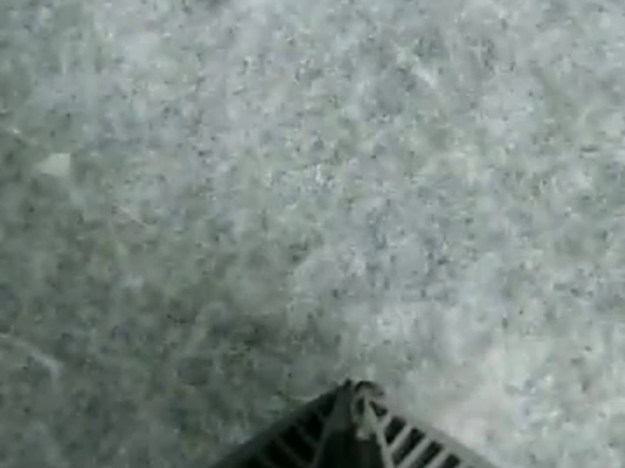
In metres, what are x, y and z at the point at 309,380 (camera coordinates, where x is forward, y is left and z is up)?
(0.136, 0.001, -0.025)

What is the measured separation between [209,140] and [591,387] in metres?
0.080

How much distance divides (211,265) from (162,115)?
0.093 feet

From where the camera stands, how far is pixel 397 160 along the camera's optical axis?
14.1cm

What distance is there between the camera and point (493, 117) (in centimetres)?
14.0

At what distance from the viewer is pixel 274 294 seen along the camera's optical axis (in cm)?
13.9

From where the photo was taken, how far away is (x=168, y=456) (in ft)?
0.447

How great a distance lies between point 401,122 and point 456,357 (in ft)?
0.141

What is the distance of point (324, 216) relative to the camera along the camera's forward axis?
0.460ft

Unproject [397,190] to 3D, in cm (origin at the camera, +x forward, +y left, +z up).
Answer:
(14.0, -1.5, 0.8)

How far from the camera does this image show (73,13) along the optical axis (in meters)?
0.151

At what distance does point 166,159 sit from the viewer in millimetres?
145

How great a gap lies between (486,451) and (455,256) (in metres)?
0.034

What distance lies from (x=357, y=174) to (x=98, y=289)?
0.050m

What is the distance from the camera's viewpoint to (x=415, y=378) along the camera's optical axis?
0.134m

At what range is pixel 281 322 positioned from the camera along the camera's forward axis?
0.138 metres

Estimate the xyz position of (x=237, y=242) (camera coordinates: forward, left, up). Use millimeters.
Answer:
(141, 13, -2)

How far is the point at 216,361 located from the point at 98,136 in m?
0.045
